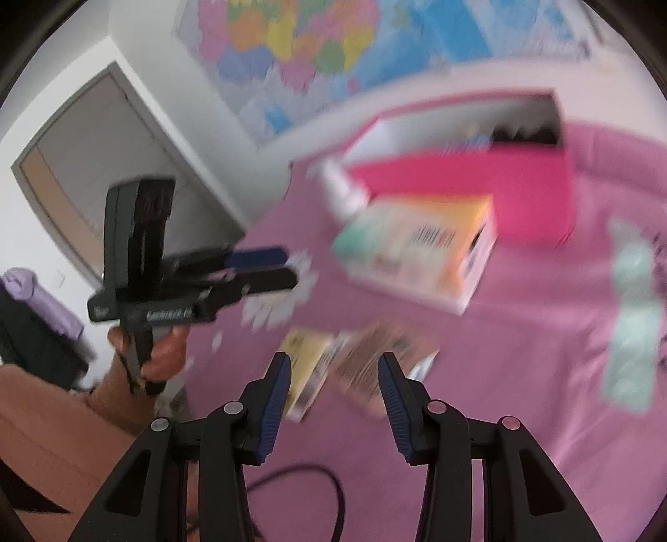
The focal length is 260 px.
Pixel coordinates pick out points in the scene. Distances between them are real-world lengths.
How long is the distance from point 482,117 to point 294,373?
1.238 feet

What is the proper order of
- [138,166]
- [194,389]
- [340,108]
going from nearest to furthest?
1. [194,389]
2. [340,108]
3. [138,166]

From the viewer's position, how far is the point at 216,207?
1359mm

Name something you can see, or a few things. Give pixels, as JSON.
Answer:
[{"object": "black cable", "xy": [340, 502]}]

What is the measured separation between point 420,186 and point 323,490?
266 millimetres

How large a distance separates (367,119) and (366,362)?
46.8 centimetres

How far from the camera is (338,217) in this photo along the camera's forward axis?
274 millimetres

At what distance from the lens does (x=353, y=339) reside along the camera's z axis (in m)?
0.220

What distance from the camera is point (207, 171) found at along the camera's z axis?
126.3cm

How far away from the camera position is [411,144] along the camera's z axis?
35.9cm

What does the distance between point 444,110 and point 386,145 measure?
4.78 inches

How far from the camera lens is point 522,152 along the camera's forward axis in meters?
0.123

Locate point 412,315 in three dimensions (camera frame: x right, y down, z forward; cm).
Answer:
(6.4, 1.8, 20.5)

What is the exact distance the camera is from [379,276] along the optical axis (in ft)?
0.740

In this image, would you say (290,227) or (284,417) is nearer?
(284,417)

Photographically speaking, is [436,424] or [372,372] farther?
[372,372]

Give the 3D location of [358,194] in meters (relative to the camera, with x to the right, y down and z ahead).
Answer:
(0.025, -0.103, 0.255)

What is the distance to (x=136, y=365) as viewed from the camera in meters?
0.182
